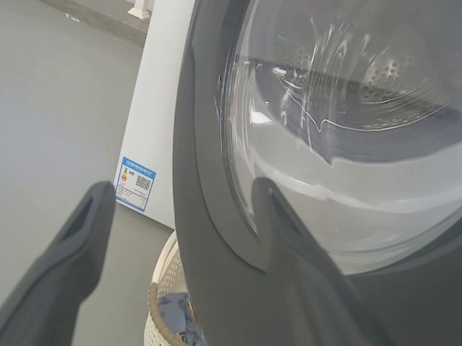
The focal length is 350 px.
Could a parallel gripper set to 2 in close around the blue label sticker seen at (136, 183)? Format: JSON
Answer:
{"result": false}
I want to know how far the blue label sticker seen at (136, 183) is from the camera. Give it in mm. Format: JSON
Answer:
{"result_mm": 609}
